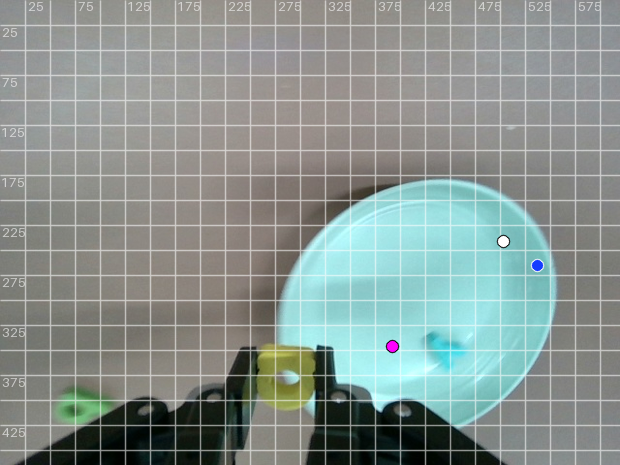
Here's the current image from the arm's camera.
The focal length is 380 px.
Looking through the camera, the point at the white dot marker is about 26.2 cm away.
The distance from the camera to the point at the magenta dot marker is 28.4 cm.
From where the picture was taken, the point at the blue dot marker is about 26.1 cm away.
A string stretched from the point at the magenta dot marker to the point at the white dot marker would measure 11.1 cm.
